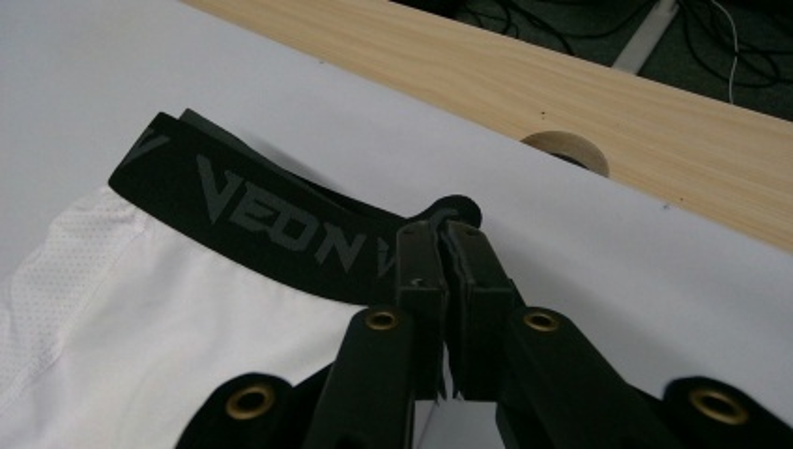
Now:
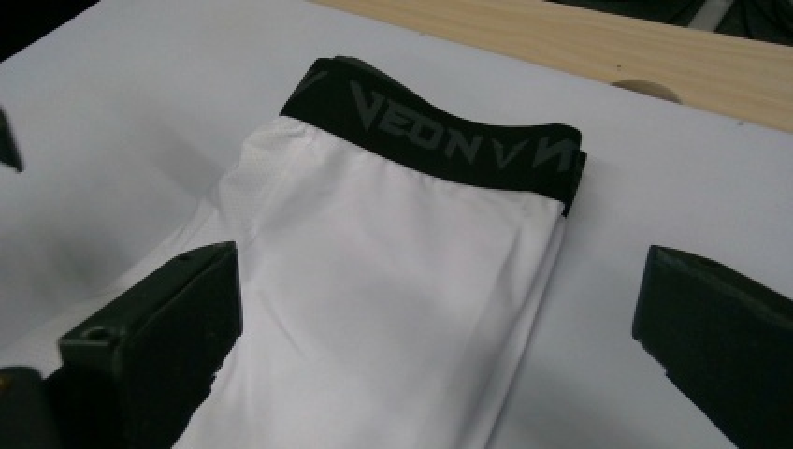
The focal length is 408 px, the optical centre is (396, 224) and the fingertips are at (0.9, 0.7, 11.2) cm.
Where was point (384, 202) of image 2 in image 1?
[229, 321]
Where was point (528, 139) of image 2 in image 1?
[418, 233]
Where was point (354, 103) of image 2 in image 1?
[200, 186]
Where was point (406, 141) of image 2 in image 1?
[265, 239]
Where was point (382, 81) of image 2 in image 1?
[241, 156]
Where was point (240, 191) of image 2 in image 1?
[41, 293]
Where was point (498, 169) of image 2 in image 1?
[377, 278]
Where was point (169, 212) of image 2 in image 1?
out of view
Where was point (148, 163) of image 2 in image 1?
out of view
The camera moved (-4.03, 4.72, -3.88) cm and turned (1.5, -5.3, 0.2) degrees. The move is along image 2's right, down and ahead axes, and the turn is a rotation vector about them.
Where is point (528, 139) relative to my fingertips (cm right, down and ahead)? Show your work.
Match in image 1: (418, 233)
Lens distortion: small
Corrected for the turn = (418, 233) rotated by (-1.5, 5.3, -0.2) degrees = (456, 244)
Parallax in y = 244 - 139 = 105 px
Pixels from centre = 244 - 224 = 20 px
Depth = (focal length * move down - pixels from centre * move ahead) / parallax = (408 * 4.72 - 20 * (-3.88)) / 105 = (1925.76 - (-77.6)) / 105 = 2003.36 / 105 = 19.1 cm
Right of the camera = (x - centre x) * depth / focal length = (528 - 396) * 19.1 / 408 = 6.2 cm
Down from the camera = (y - centre y) * depth / focal length = (139 - 224) * 19.1 / 408 = -4.0 cm
Offset = (right, down, depth) - fingertips = (6.2, -4.0, 19.1) - (0.9, 0.7, 11.2) = (5.3, -4.7, 7.9) cm
If I closed now, would that point be between the fingertips? no
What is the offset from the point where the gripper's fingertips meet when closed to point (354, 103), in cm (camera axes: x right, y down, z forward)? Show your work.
Match in image 1: (200, 186)
Lens distortion: small
Corrected for the turn = (200, 186) rotated by (-1.5, 5.3, -0.2) degrees = (245, 199)
Parallax in x = 245 - 354 = -109 px
Pixels from centre = 245 - 396 = -151 px
Depth = (focal length * move right - pixels from centre * move ahead) / parallax = (408 * (-4.03) - (-151) * (-3.88)) / (-109) = (-1644.24 - 585.88) / (-109) = -2230.12 / (-109) = 20.5 cm
Right of the camera = (x - centre x) * depth / focal length = (354 - 396) * 20.5 / 408 = -2.1 cm
Down from the camera = (y - centre y) * depth / focal length = (103 - 224) * 20.5 / 408 = -6.1 cm
Offset = (right, down, depth) - fingertips = (-2.1, -6.1, 20.5) - (0.9, 0.7, 11.2) = (-3.0, -6.8, 9.3) cm
If I closed now, would that point be between the fingertips? no
